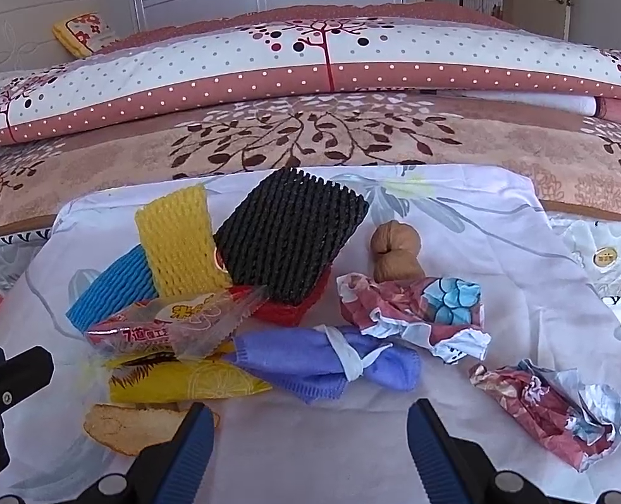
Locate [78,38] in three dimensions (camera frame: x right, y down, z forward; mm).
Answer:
(-978, -965, 1273)

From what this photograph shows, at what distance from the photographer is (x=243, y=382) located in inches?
7.48

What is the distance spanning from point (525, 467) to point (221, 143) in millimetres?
450

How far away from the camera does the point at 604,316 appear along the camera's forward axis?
206mm

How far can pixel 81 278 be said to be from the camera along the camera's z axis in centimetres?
29.2

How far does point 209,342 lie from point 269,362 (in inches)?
1.17

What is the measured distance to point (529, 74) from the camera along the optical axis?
1.693 ft

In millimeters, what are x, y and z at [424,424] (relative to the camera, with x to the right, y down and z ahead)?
(32, 47, 98)

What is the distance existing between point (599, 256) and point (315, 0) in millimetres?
2344

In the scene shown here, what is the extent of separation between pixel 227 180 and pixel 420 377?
27.3 cm

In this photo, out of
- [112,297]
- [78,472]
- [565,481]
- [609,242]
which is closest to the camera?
[565,481]

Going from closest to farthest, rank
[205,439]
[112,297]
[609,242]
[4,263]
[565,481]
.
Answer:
1. [205,439]
2. [565,481]
3. [112,297]
4. [609,242]
5. [4,263]

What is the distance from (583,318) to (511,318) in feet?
0.180

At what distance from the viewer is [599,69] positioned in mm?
489

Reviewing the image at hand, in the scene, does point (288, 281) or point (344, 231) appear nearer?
point (288, 281)

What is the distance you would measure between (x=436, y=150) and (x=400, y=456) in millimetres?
348

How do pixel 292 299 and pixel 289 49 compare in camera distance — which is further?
pixel 289 49

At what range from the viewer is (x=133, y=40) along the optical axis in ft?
4.291

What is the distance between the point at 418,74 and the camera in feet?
1.779

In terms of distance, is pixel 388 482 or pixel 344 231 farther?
pixel 344 231

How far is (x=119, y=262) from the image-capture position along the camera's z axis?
0.256 meters

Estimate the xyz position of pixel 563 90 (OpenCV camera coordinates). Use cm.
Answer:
(42.9, -29.9, 53.1)

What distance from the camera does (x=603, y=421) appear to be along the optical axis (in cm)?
13.2
